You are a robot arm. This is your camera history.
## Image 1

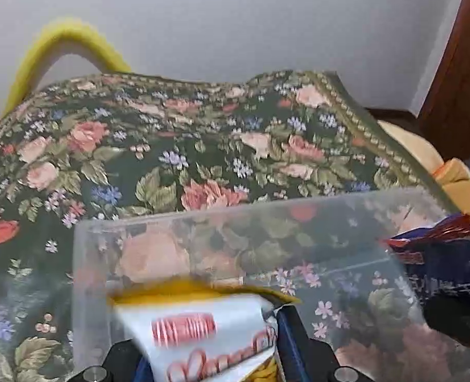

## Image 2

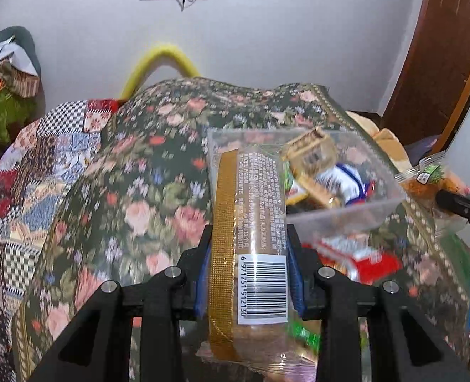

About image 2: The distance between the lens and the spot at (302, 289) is 74 millimeters.
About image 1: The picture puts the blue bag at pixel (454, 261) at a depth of 106 millimeters.
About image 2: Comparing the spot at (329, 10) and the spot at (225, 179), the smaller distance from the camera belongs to the spot at (225, 179).
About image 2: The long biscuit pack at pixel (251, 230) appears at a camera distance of 104 millimeters.
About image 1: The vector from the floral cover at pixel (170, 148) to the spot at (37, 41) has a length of 1069 millimeters.
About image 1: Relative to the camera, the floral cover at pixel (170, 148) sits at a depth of 309 millimeters.
